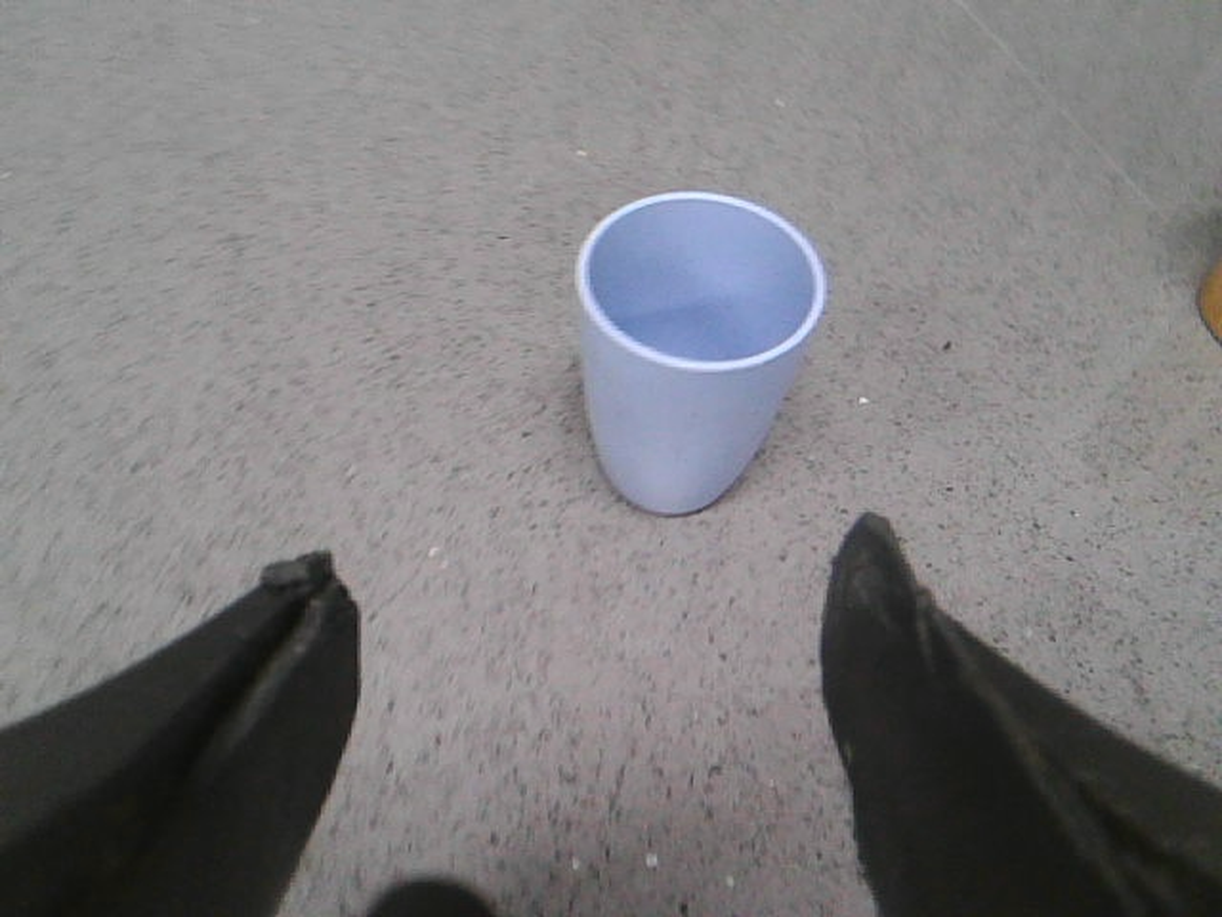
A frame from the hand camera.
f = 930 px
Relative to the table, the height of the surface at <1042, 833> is 23.7 cm.
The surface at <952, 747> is 22.7 cm above the table.
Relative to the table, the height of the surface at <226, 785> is 22.7 cm.
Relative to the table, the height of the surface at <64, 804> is 24.5 cm.
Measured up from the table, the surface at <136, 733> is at 23.9 cm.
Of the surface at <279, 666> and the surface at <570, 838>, the surface at <570, 838> is lower.
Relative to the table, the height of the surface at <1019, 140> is 0.0 cm.
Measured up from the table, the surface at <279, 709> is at 22.3 cm.
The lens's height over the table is 31.2 cm.
